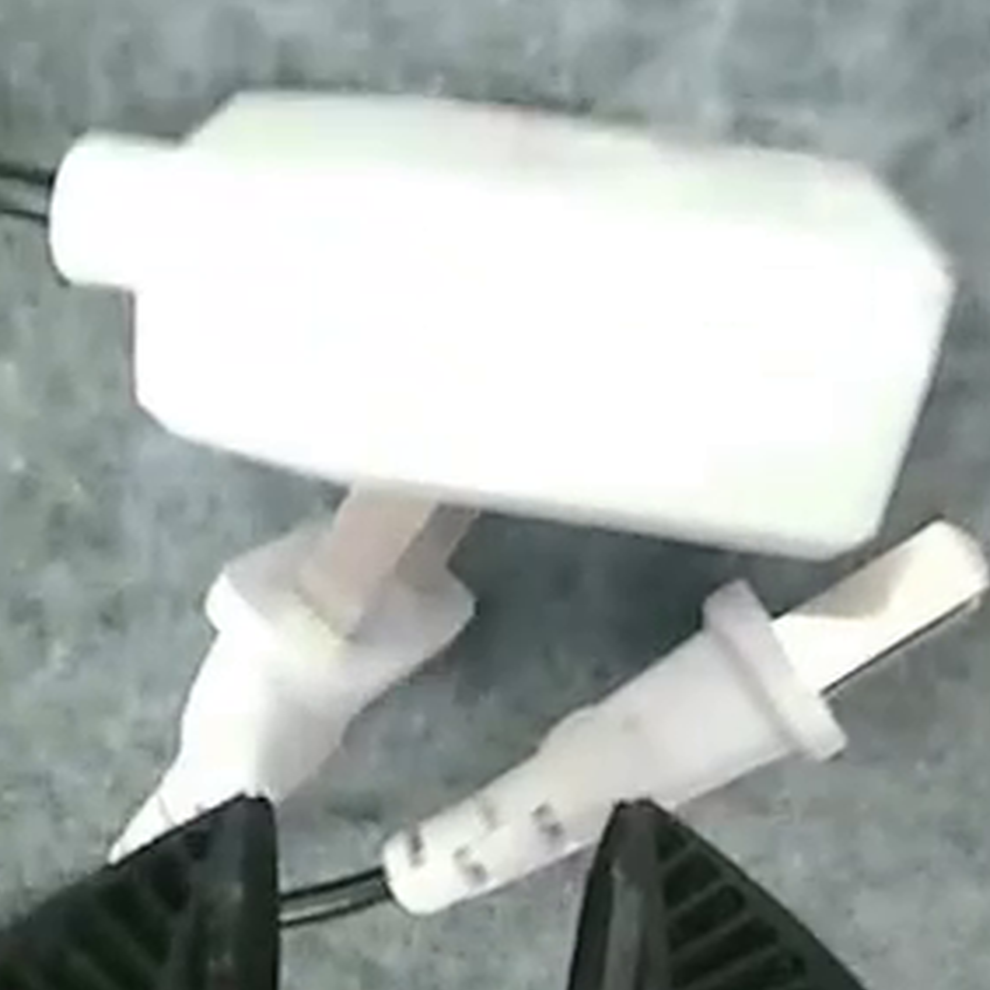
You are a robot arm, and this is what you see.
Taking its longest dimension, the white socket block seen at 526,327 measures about 5.8 centimetres.
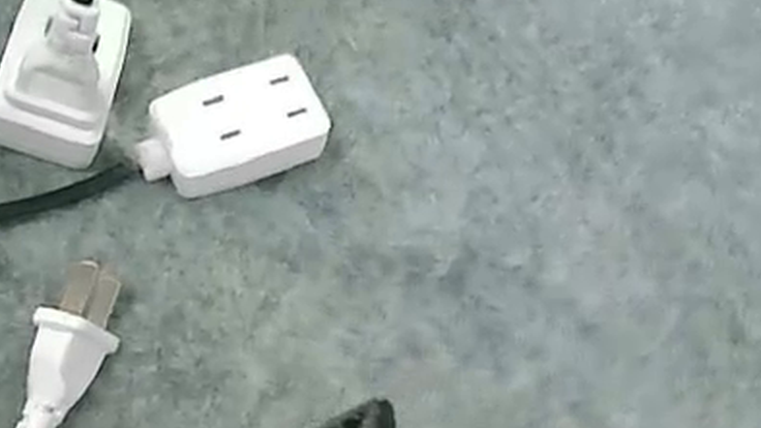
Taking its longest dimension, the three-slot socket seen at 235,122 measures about 5.0 centimetres.
